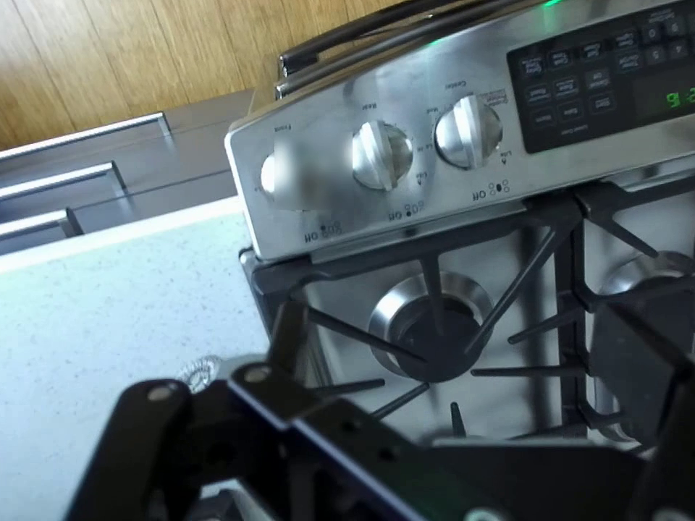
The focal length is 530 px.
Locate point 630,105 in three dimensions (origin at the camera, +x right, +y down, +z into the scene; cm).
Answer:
(23.1, -12.7, 43.4)

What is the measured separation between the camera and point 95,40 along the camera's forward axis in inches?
47.22

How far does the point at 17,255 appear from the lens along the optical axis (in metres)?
0.459

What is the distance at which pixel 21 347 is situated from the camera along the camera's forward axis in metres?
0.482

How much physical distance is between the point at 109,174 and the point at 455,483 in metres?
0.674

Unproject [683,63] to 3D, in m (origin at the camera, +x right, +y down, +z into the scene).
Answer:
(0.272, -0.160, 0.432)

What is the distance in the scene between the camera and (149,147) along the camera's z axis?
86.2cm

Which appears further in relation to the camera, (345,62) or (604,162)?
(345,62)

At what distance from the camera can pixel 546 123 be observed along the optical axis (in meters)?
0.431

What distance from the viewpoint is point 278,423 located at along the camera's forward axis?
9.7 cm

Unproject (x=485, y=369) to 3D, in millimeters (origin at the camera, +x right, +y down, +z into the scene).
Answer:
(136, 108, 525)

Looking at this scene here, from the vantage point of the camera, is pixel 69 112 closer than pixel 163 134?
No

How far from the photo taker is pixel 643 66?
0.430 m

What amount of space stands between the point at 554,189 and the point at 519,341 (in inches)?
5.93

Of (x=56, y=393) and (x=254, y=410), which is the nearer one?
(x=254, y=410)

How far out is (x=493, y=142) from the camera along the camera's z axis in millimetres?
423

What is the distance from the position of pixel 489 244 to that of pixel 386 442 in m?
0.411

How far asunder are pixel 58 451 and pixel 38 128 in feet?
3.264

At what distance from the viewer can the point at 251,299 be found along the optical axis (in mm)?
486

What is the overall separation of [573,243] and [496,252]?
0.226 feet

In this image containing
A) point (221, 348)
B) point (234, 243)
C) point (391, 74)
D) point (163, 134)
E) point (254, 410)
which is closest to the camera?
point (254, 410)

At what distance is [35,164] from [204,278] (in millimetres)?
642

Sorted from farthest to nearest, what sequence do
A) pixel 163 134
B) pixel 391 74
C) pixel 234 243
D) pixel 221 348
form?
1. pixel 163 134
2. pixel 221 348
3. pixel 234 243
4. pixel 391 74
